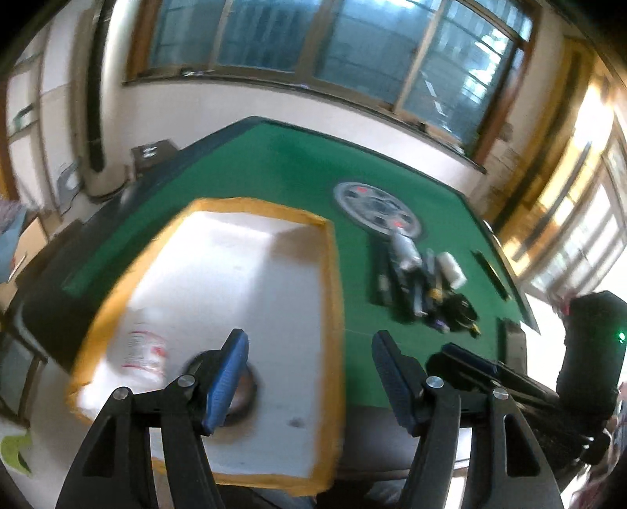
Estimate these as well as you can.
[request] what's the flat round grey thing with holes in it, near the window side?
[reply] It looks like a metal disc or plate with a ring of holes, lying flat on the green surface.
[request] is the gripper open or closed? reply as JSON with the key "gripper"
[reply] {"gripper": "open"}
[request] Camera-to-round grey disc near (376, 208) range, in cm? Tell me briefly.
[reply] About 47.1 centimeters from the camera.
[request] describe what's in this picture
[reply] A wide-angle view over a green-topped table under a window, with a yellow-edged white tray holding a bottle and a dark ring, a cluster of small tools, a grey disc, and black gripper fingers with blue pads in the foreground.
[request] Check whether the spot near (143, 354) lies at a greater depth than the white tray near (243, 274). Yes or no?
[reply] No
